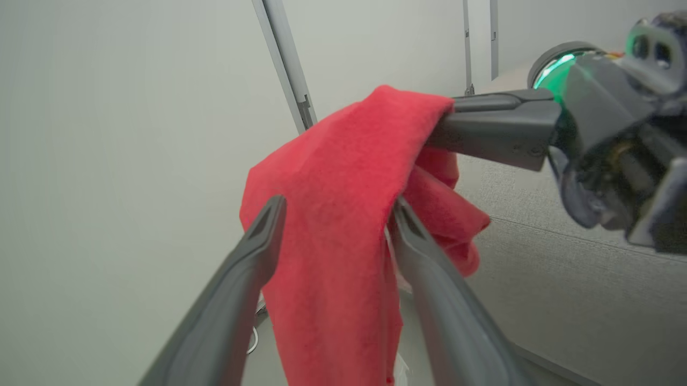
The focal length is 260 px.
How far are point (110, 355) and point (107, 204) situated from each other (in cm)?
28.8

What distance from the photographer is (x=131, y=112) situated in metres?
0.436

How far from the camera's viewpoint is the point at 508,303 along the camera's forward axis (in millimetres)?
368

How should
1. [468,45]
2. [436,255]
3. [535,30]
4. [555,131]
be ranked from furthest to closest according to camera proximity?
[468,45], [535,30], [555,131], [436,255]

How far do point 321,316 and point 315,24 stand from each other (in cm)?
74.2

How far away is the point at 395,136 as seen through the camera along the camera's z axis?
0.104m

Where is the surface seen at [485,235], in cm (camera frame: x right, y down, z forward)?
(19.6, 7.2, 36.2)

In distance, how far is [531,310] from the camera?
34.6cm

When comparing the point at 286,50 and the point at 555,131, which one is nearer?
the point at 555,131

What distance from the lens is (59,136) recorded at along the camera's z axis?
0.373 meters

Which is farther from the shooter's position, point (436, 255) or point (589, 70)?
point (589, 70)

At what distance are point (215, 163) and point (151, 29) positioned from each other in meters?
0.261

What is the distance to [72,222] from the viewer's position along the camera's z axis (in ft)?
1.305

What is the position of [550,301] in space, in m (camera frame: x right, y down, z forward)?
(0.261, 0.150, 0.322)

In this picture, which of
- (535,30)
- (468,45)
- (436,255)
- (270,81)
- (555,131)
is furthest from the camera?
(468,45)

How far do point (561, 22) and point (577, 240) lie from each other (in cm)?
122.2

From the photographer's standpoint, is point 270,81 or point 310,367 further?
point 270,81

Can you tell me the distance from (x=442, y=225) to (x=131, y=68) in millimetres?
553

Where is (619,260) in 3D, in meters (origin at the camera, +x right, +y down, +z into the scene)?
(0.295, 0.083, 0.268)

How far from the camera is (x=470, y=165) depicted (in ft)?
1.446

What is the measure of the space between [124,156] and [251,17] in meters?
0.381

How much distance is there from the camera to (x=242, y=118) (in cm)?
57.9

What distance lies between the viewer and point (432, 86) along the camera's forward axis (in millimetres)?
1159
